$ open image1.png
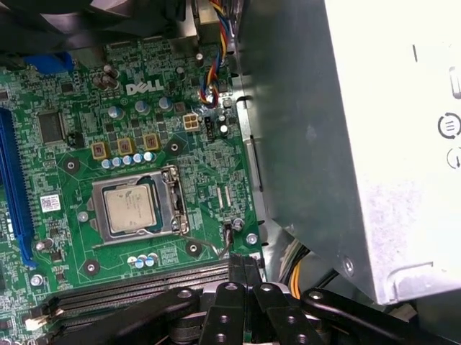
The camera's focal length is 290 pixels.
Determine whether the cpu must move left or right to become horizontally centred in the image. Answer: right
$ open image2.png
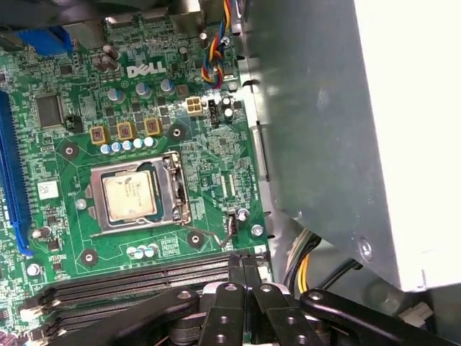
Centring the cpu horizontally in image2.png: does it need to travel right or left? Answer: right
